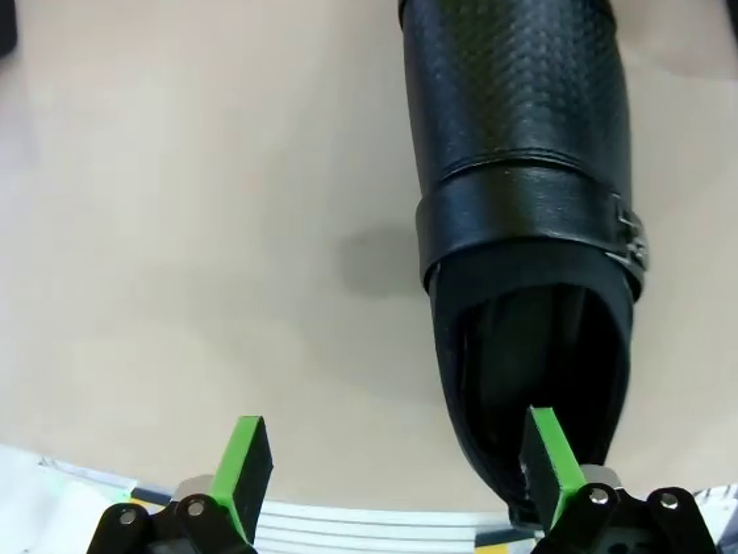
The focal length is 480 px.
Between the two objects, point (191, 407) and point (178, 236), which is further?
point (191, 407)

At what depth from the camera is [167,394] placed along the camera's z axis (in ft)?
1.00

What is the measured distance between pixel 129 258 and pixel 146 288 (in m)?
0.02

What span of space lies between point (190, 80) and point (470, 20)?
0.14 m

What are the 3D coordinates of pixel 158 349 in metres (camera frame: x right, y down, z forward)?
(-0.138, 0.047, 0.290)

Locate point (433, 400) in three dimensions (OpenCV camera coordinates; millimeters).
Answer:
(37, 71, 266)

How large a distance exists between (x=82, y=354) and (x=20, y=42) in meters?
0.23

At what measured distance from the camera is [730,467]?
25.0 cm

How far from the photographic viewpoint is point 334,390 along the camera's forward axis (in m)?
0.28

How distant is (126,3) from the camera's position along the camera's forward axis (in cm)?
20.1

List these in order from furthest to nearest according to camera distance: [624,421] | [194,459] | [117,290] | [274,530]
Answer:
[274,530], [194,459], [117,290], [624,421]

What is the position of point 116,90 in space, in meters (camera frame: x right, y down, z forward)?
(-0.139, -0.102, 0.222)

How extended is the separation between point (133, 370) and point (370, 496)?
0.621 feet

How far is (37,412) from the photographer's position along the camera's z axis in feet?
1.19

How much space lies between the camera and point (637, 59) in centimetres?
17.2

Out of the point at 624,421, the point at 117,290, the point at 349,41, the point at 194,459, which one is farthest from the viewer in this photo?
the point at 194,459

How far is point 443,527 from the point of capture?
51.2 cm

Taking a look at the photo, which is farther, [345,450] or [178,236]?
[345,450]

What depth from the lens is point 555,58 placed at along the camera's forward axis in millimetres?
136

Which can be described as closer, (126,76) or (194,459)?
(126,76)

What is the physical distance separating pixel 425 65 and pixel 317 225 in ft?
0.34

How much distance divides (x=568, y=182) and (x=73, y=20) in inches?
10.65

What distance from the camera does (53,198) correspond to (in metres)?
0.26
